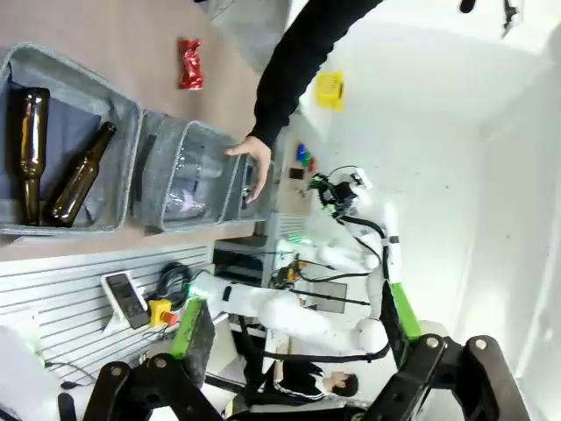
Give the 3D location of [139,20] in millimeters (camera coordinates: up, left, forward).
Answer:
(378, 274, 496)

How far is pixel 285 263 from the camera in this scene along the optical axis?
2300mm

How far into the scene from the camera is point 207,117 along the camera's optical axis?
0.82m

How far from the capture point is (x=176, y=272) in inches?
39.52

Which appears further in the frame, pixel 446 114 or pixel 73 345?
pixel 446 114

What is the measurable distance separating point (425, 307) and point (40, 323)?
385.5cm

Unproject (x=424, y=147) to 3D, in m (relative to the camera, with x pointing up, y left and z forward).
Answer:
(0.779, -1.664, 3.372)

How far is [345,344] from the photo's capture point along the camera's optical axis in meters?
0.94

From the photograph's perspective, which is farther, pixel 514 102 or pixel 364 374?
pixel 364 374

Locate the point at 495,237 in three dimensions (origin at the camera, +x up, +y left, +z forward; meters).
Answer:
(-0.210, -2.061, 2.568)

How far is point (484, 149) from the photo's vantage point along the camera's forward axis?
298.7cm

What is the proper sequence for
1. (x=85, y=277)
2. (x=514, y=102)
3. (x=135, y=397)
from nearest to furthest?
(x=135, y=397)
(x=85, y=277)
(x=514, y=102)

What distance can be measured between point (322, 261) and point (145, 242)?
5.835 feet

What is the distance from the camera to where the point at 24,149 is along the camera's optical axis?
31.1 cm

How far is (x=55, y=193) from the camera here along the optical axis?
15.28 inches

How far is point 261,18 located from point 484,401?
7.756 ft

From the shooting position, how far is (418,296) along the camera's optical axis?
3.52 metres

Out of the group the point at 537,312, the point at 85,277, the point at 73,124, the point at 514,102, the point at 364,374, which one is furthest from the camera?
the point at 364,374

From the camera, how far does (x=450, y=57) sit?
6.584 ft

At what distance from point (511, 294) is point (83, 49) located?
9.528ft

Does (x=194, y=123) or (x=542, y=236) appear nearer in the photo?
(x=194, y=123)

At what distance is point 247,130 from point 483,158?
10.013 ft

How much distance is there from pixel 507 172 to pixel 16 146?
319.5 centimetres
